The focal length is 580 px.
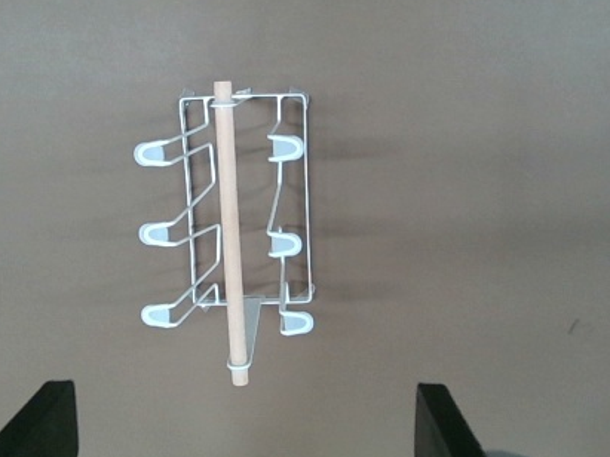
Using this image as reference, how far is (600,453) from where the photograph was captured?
702 mm

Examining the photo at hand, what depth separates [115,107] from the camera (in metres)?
0.599

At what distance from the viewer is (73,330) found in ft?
2.168

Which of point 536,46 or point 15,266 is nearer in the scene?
point 536,46

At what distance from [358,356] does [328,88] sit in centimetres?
30.5

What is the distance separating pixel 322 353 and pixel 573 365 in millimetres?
287

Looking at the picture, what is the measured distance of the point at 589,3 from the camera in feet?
1.901

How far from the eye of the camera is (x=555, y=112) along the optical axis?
0.606 meters

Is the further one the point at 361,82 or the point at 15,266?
the point at 15,266

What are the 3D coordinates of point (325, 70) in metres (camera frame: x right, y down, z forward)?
(0.021, -0.165, 0.592)

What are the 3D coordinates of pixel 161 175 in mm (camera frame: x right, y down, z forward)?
(-157, -58, 618)

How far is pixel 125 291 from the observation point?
0.650 m

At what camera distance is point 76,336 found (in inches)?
26.07

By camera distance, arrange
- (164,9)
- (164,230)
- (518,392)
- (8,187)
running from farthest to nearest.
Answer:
(518,392), (8,187), (164,9), (164,230)

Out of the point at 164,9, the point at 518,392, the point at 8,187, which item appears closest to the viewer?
the point at 164,9

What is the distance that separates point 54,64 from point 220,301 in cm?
31.2

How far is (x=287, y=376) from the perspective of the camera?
0.675 metres

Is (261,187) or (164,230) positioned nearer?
(164,230)

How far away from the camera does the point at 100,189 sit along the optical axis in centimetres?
62.1

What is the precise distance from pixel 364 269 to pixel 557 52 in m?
0.303

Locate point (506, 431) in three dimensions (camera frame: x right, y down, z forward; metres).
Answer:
(0.236, 0.237, 0.695)

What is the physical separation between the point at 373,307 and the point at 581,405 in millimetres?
272

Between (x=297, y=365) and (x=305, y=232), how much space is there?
0.160m
